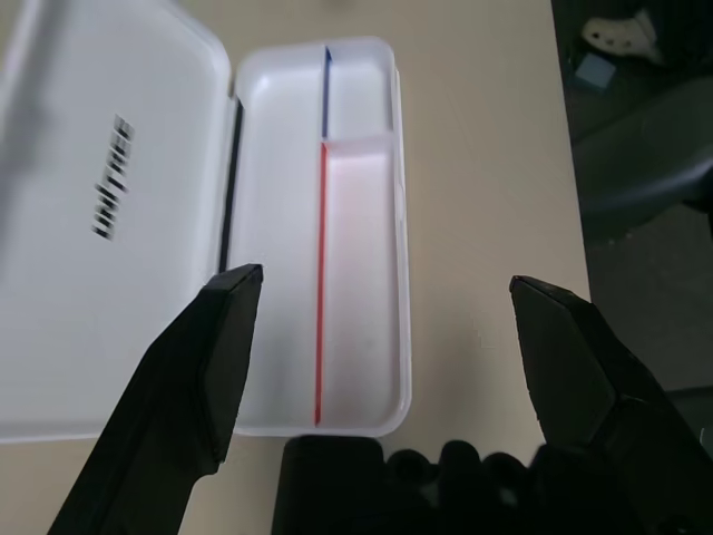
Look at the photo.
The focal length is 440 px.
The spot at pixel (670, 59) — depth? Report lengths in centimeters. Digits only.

101.4

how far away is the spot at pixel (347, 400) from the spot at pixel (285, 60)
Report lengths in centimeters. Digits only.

18.2

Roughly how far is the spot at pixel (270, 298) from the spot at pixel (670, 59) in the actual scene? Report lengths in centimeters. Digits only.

122.7

